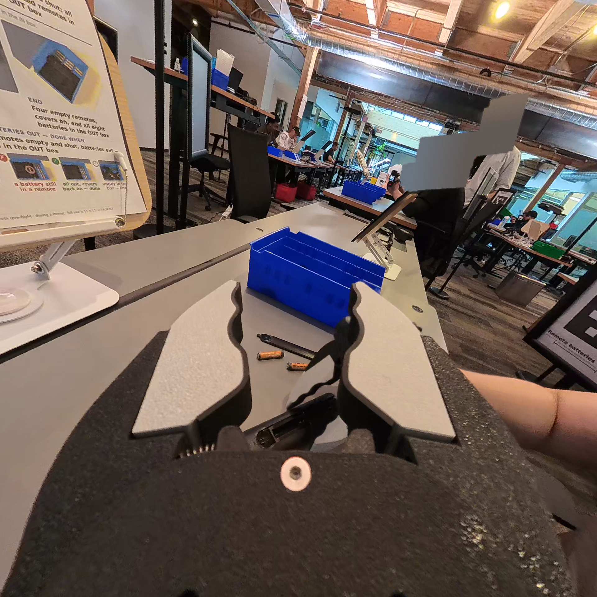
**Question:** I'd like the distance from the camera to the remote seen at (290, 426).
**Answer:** Somewhere near 29.9 centimetres.

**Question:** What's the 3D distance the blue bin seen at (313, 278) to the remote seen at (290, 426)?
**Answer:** Estimated: 26.6 centimetres.

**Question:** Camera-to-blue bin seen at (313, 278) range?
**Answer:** Roughly 48.0 centimetres.

